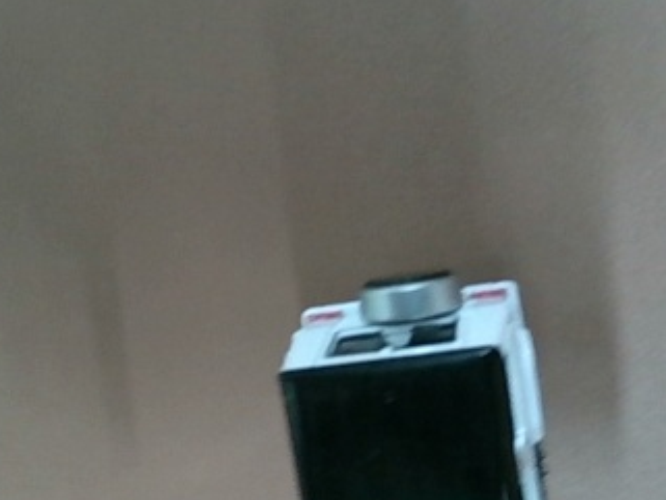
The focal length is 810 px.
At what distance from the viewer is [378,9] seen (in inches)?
7.43

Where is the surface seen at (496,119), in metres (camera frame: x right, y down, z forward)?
(0.037, -0.030, 0.185)

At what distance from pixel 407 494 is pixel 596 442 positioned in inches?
2.44

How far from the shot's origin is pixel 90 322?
21.2 cm

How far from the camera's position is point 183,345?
0.207 meters

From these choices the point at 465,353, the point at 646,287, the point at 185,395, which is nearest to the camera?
the point at 465,353

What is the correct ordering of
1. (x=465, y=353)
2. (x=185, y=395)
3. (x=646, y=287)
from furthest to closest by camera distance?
1. (x=185, y=395)
2. (x=646, y=287)
3. (x=465, y=353)

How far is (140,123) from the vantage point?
204 mm

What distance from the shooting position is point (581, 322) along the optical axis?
0.185m

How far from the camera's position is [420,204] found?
191mm

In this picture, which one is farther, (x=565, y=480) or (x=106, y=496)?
(x=106, y=496)

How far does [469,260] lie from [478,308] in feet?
0.095

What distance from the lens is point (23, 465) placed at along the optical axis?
220 millimetres

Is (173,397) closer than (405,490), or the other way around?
(405,490)

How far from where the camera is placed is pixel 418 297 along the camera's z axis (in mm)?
159

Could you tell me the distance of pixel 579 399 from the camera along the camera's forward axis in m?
0.187

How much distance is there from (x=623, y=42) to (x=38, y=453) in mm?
181

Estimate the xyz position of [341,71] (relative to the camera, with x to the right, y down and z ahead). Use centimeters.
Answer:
(0.2, -4.2, 19.2)

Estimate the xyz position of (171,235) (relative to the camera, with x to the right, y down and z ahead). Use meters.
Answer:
(-0.041, -0.003, 0.205)

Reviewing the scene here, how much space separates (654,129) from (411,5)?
61 millimetres

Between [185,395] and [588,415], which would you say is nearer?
[588,415]

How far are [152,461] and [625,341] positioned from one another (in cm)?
12.4
